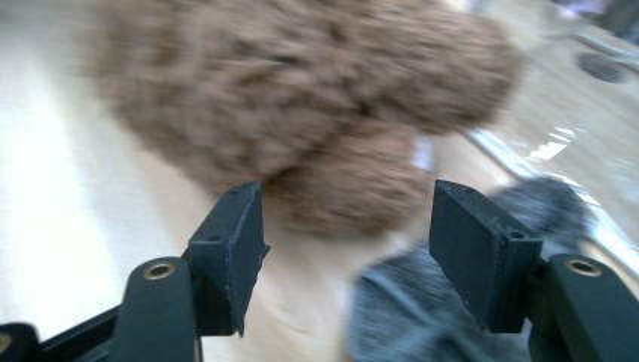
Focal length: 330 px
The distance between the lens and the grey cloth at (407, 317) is 165 millimetres.
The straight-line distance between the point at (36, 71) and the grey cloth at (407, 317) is 298 millimetres.
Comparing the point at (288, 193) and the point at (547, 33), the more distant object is the point at (547, 33).
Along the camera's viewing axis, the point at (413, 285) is 172 millimetres out.
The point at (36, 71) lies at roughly 236 millimetres from the camera.
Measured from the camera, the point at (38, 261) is 164 millimetres away.
